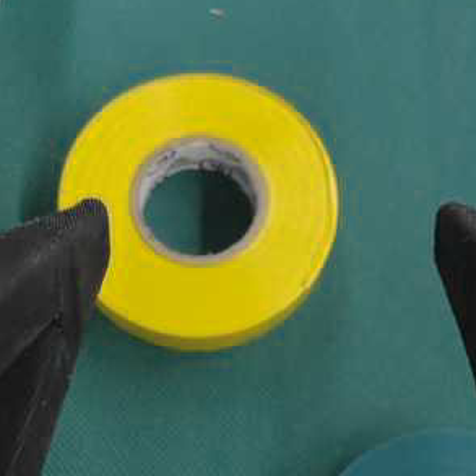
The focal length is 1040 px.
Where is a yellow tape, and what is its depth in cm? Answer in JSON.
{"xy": [190, 121], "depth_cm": 27.9}
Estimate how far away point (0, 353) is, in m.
0.118
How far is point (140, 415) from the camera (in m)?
0.270
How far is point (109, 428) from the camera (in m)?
0.268
